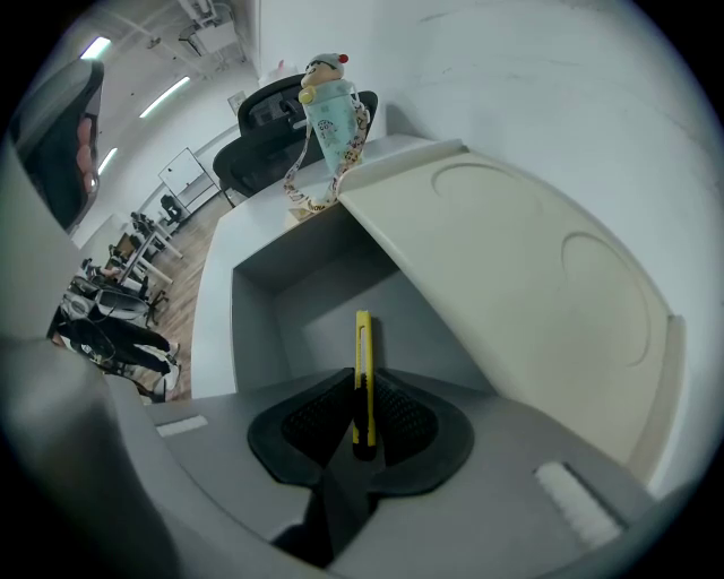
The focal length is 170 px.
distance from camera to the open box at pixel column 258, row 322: 12 centimetres
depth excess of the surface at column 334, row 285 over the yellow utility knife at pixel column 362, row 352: 4 centimetres
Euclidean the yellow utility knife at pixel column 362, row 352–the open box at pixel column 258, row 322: 8 centimetres
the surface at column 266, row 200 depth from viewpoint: 33 centimetres
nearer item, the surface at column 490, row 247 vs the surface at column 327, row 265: The surface at column 490, row 247
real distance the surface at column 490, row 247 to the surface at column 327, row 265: 14 centimetres
